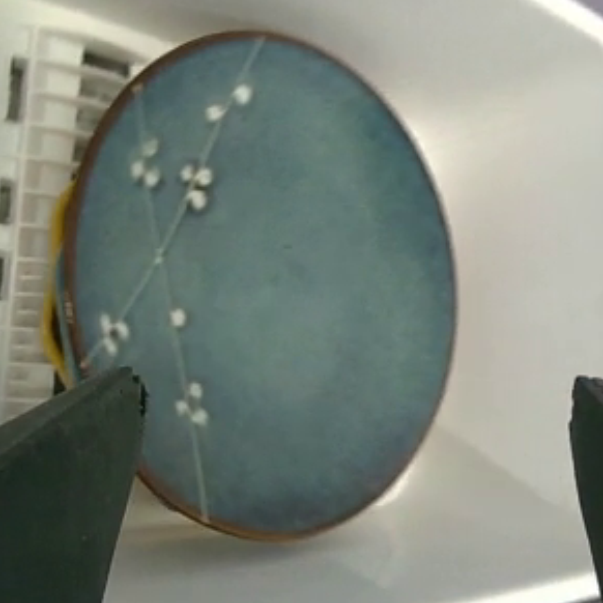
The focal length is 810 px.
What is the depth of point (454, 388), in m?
0.484
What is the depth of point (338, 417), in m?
0.374
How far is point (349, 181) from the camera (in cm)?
39.3
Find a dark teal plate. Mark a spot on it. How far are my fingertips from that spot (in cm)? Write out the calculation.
Where the fingertips would meet: pixel (356, 392), depth ≈ 14.9 cm
Dark teal plate: pixel (260, 249), depth ≈ 36.0 cm
Forward = object depth - fingertip depth = 36.0 - 14.9 = 21.1 cm
Right of the fingertips ≈ -5.1 cm
Down from the fingertips ≈ -3.8 cm
Straight-line distance = √(forward² + right² + down²) = √(21.1² + (-5.1)² + (-3.8)²) = 22.0 cm
